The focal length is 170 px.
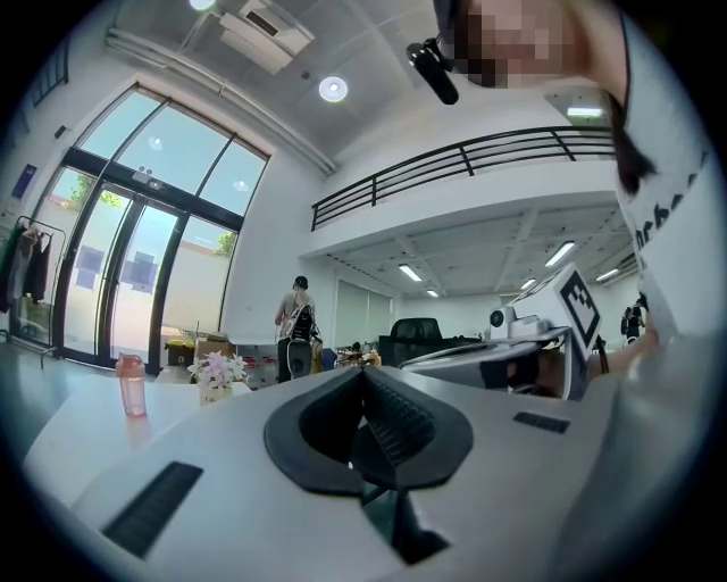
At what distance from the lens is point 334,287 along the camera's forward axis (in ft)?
13.060

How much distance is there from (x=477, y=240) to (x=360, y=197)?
2.204 metres

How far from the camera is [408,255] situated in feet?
11.076

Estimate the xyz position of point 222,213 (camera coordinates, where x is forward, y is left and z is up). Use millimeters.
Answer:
(2295, 2335, 1215)

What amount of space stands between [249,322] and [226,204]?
2088 millimetres

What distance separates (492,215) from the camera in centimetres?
189.6

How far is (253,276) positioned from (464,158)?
3.669 m

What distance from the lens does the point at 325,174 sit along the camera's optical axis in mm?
3879

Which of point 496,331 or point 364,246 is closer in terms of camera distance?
point 496,331

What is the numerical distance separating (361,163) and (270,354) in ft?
13.130

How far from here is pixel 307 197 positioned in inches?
137.11

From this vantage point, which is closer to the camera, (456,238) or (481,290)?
(456,238)

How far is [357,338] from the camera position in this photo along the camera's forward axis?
458.5 centimetres

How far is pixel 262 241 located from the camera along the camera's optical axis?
2.675m

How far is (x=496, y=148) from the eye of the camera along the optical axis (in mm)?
1651

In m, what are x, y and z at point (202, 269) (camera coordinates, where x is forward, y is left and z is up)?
(2.094, 2.449, 0.233)
